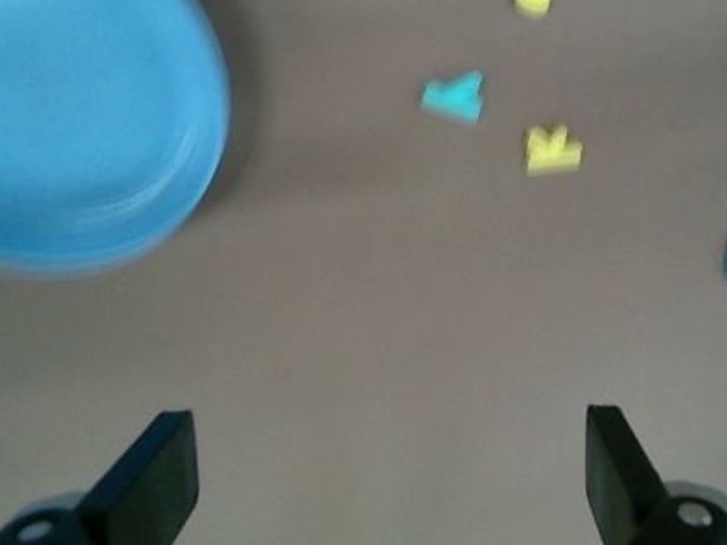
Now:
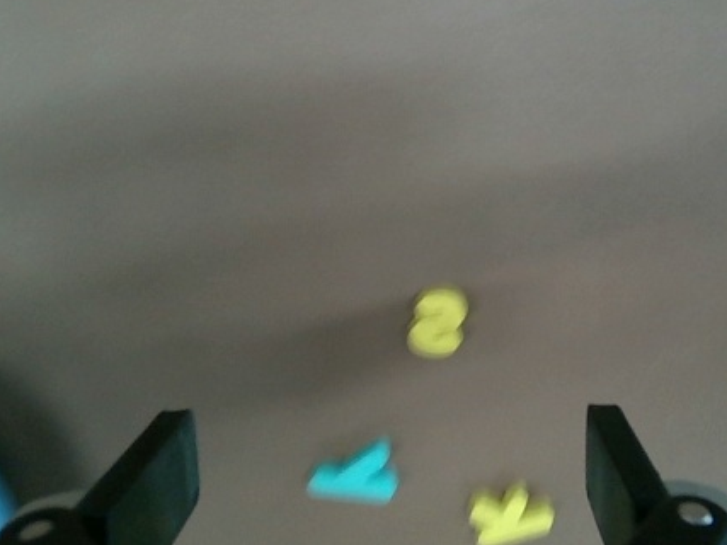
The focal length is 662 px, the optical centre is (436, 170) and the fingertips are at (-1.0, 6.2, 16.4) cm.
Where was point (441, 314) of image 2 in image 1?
out of view
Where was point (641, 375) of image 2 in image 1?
[663, 59]
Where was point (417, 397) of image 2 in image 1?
[510, 43]
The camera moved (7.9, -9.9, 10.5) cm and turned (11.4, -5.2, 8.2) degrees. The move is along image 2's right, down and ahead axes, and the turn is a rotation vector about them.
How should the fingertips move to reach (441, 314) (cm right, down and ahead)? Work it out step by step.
Same point in image 1: out of view, so can't triangulate
Estimated depth ≈ 26.3 cm
Right of the camera = (x - centre x) · depth / focal length = (441 - 436) · 26.3 / 662 = 0.2 cm
Down from the camera = (y - centre y) · depth / focal length = (314 - 170) · 26.3 / 662 = 5.7 cm
From the fingertips = (right, down, depth) - fingertips = (0.2, 5.7, 26.3) - (-1.0, 6.2, 16.4) = (1.2, -0.5, 9.9) cm
Is that point where the fingertips would close? no
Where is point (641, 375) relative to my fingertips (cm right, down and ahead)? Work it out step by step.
Same point in image 1: (663, 59)
Lens distortion: small
Corrected for the turn = (663, 59) rotated by (-11.4, 5.2, -8.2) degrees = (718, 154)
Shift in y = 154 - 375 = -221 px
Pixels from centre = 154 - 170 = -16 px
Depth = (focal length · move down - pixels from centre · move ahead) / shift = (662 · (-9.9) - (-16) · 10.5) / (-221) = (-6553.8 - (-168)) / (-221) = -6385.8 / (-221) = 28.9 cm
Right of the camera = (x - centre x) · depth / focal length = (641 - 436) · 28.9 / 662 = 8.9 cm
Down from the camera = (y - centre y) · depth / focal length = (375 - 170) · 28.9 / 662 = 8.9 cm
From the fingertips = (right, down, depth) - fingertips = (8.9, 8.9, 28.9) - (-1.0, 6.2, 16.4) = (9.9, 2.7, 12.5) cm
Is that point where the fingertips would close? no
